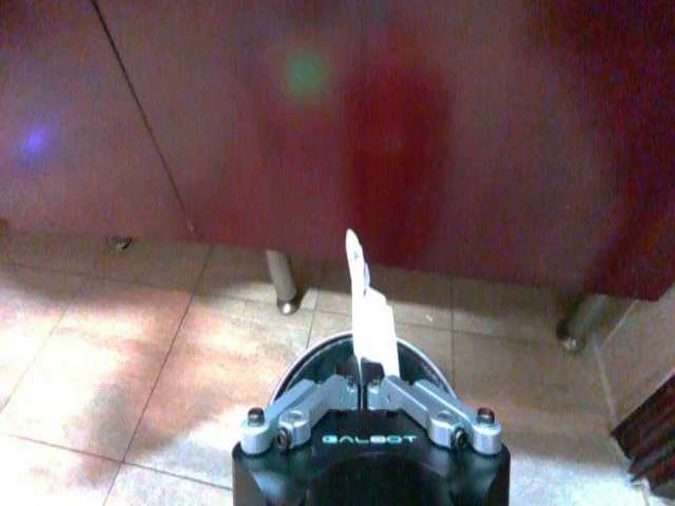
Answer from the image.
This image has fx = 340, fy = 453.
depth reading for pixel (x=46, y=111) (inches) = 20.5
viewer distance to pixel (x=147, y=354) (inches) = 31.3
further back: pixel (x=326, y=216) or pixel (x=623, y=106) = pixel (x=326, y=216)
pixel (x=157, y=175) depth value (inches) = 22.0
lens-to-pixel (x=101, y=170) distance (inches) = 22.6
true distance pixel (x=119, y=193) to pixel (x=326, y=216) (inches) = 14.6
